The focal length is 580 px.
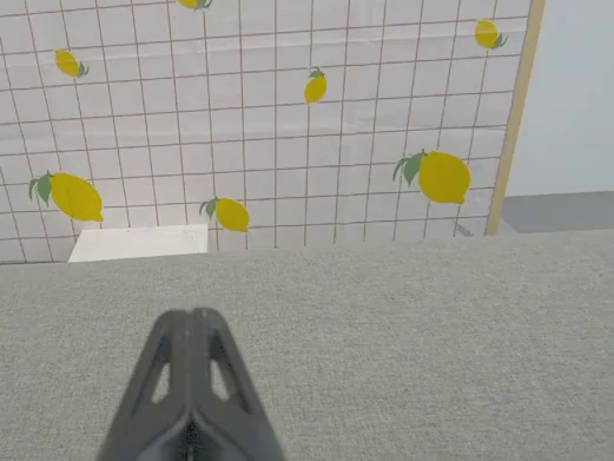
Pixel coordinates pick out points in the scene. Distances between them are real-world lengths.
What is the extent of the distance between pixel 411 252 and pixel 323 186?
551 millimetres

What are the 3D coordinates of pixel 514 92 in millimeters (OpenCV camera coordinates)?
(294, -200, 961)

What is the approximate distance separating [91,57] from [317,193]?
1.365 feet

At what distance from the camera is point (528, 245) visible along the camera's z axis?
47.8 cm

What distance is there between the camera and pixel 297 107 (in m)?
0.92

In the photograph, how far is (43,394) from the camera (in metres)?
0.29

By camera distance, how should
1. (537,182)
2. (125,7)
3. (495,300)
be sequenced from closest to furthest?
(495,300)
(125,7)
(537,182)

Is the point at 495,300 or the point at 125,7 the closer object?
the point at 495,300

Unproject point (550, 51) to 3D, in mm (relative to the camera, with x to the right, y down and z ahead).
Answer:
(398, -299, 1119)

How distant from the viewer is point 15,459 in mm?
250

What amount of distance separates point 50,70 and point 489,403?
77.5cm

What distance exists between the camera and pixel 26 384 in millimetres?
298

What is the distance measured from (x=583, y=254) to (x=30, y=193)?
31.33 inches

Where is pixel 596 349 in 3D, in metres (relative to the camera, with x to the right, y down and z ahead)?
(0.153, 0.066, 0.349)

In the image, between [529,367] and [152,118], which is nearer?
[529,367]

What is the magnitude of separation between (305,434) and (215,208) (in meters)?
0.73

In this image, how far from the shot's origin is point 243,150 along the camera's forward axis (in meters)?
0.94

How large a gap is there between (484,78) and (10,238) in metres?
0.80

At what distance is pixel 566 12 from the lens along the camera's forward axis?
42.92 inches

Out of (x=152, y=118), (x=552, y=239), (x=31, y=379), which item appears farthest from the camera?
(x=152, y=118)

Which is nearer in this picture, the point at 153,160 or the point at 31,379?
the point at 31,379

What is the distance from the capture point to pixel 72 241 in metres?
0.96

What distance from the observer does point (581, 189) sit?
1.26 m
